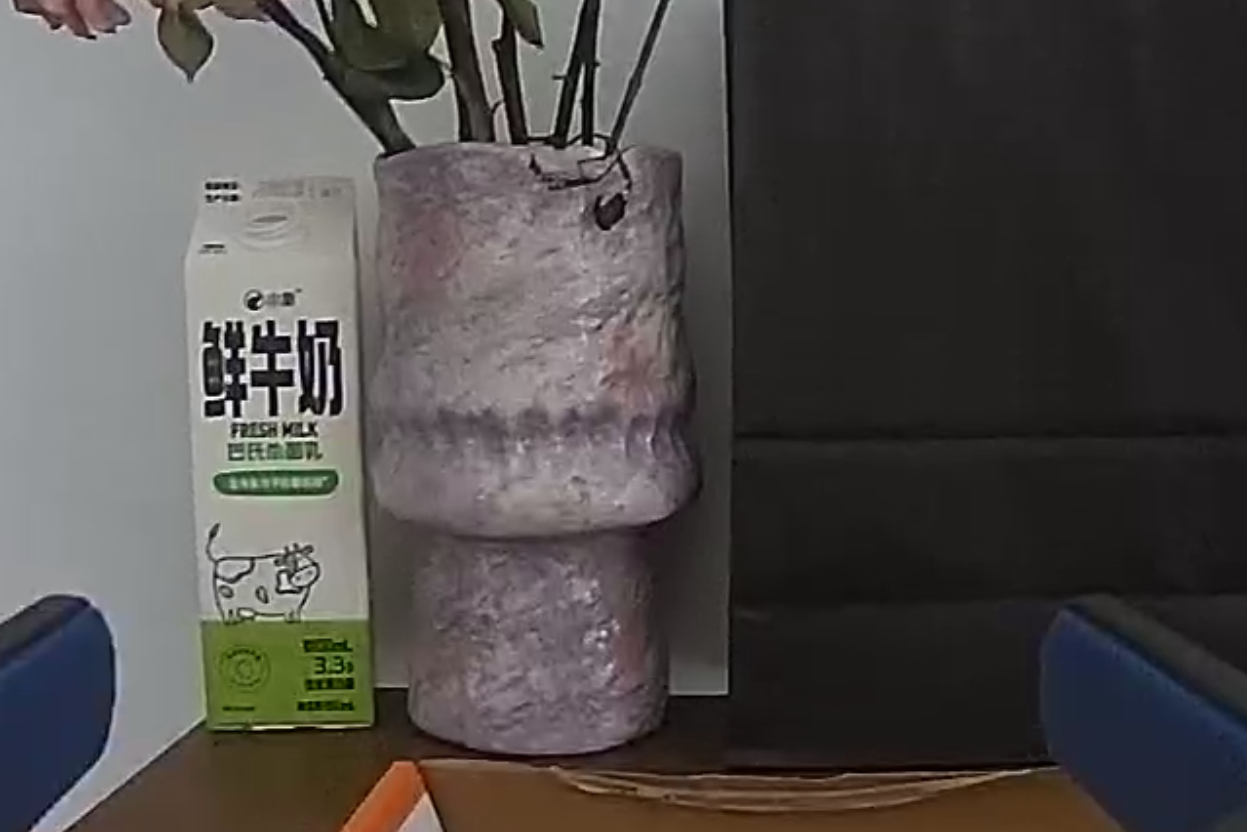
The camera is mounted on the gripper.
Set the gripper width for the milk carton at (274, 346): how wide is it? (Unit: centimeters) 7
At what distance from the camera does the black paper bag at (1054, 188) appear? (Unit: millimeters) 538
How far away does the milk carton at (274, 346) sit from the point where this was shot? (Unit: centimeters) 59
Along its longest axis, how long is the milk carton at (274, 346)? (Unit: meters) 0.23
